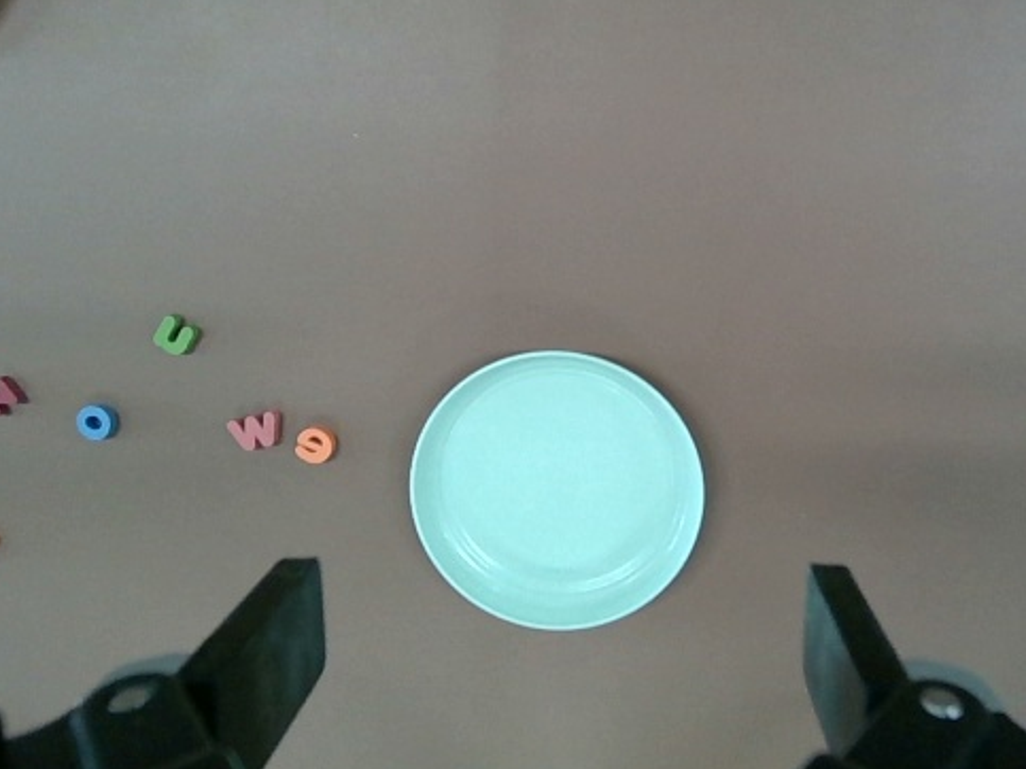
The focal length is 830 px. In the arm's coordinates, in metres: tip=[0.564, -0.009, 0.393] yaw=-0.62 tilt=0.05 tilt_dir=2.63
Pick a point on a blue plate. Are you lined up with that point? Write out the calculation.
Blue plate: at (557, 491)
Going straight down, the gripper lands at: (634, 301)
Offset right in the image ≈ -0.055 m
Offset up in the image ≈ -0.133 m
Image right, in the arm's axes = (cos(yaw), sin(yaw)) = (cos(-0.62), sin(-0.62)) = (0.814, -0.581)
Image up, in the arm's axes = (-sin(yaw), cos(yaw)) = (0.581, 0.814)
Move = offset right × image right + offset up × image up = -0.055 × (0.814, -0.581) + (-0.133) × (0.581, 0.814) = (-0.122, -0.076) m
New position = tip + move = (0.564, -0.009) + (-0.122, -0.076) = (0.442, -0.085) m
Distance to move = √((-0.122)² + (-0.076)²) = 0.144 m
Lined up (within 0.02 m)? 0.144 ≥ 0.02, so no
